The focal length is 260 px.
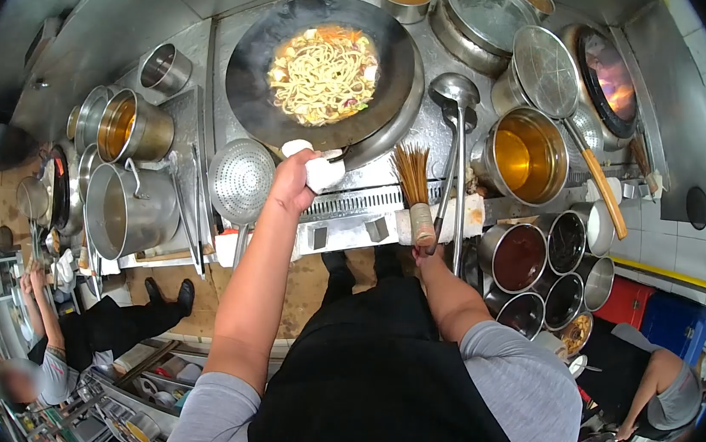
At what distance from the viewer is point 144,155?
1.904 feet

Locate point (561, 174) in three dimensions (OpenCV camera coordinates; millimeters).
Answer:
(537, -116, 511)

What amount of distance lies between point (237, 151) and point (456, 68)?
732 millimetres

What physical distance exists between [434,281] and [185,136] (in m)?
0.85

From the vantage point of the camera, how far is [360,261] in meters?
1.49

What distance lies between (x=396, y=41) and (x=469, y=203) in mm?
448

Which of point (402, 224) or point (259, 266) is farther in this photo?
point (402, 224)

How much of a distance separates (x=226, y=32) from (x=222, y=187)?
23.59 inches

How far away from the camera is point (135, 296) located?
1.48 m

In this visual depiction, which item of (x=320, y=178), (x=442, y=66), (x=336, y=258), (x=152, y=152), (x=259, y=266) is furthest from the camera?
(x=336, y=258)

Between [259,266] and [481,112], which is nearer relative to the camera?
[259,266]

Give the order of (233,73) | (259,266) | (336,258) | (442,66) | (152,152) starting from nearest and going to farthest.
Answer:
(259,266), (233,73), (152,152), (442,66), (336,258)

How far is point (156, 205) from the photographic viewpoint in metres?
0.65

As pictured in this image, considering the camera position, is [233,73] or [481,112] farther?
[481,112]

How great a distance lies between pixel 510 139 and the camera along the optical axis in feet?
1.99

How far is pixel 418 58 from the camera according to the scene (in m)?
0.61

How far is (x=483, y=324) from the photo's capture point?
35.1 centimetres

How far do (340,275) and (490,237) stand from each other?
0.89m

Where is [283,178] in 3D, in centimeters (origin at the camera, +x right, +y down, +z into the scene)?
(-11.7, -7.2, 43.4)

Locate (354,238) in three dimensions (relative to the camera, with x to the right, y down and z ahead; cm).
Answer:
(0.5, 4.4, 67.4)

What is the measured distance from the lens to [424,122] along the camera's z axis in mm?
712

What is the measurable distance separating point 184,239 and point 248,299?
1.590ft

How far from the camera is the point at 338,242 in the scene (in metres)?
0.67
